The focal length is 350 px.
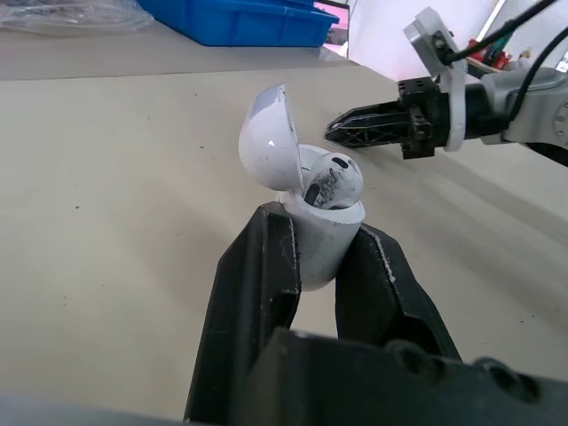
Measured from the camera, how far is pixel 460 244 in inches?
9.62

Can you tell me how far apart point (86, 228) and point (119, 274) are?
3.2 cm

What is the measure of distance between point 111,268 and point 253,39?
422mm

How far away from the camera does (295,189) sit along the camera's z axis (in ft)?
0.257

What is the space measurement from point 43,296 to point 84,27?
299 mm

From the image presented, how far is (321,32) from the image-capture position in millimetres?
611

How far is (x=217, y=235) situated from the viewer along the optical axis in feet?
0.576

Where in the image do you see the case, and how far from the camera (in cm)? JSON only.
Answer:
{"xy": [320, 239], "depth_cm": 7.8}

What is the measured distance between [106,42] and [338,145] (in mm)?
256

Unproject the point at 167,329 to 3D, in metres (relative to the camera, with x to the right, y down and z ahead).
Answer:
(-0.043, 0.043, 0.129)

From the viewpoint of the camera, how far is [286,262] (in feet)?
0.219

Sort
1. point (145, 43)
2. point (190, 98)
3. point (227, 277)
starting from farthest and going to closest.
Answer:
1. point (145, 43)
2. point (190, 98)
3. point (227, 277)

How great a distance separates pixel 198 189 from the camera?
20.1 centimetres

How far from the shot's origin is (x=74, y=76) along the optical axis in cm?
27.6

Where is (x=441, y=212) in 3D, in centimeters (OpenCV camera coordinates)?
(12.4, -0.1, 27.5)

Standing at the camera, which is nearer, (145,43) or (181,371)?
(181,371)

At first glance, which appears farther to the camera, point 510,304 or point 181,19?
point 181,19

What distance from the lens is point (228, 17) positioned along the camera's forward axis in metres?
0.412
